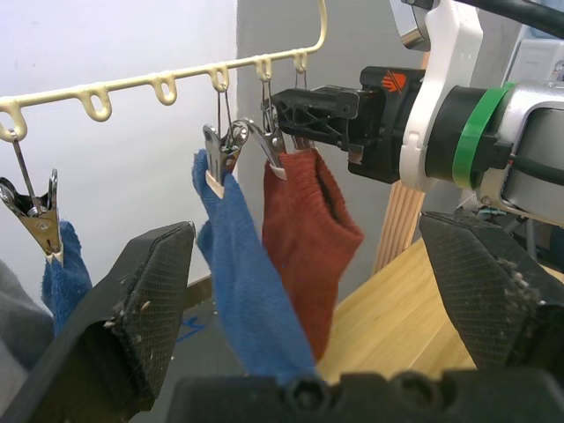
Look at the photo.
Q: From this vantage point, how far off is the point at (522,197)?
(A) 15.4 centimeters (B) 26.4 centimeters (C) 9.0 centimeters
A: A
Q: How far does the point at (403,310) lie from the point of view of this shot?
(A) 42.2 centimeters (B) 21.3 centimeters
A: A
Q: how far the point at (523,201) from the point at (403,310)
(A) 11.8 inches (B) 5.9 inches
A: A
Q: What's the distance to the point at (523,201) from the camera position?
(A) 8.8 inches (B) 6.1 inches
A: B
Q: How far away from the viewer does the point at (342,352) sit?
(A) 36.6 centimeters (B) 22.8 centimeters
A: A
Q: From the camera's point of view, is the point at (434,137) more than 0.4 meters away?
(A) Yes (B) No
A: B
